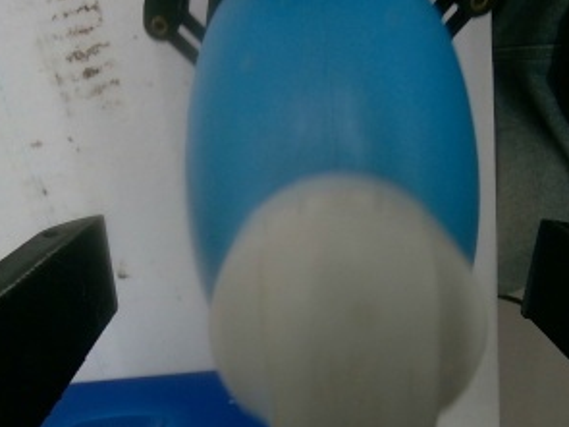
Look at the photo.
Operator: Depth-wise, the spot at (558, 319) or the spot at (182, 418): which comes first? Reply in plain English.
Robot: Comparing the spot at (558, 319) with the spot at (182, 418), the nearer to the camera is the spot at (558, 319).
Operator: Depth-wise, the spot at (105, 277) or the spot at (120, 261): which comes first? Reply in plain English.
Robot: Comparing the spot at (105, 277) with the spot at (120, 261), the nearer to the camera is the spot at (105, 277).
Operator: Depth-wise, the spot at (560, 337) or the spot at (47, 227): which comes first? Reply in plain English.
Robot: Comparing the spot at (560, 337) with the spot at (47, 227), the nearer to the camera is the spot at (560, 337).
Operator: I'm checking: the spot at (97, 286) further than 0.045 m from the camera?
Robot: Yep.
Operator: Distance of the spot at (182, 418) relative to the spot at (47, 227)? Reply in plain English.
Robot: The spot at (182, 418) lies at a distance from the spot at (47, 227) of about 0.158 m.
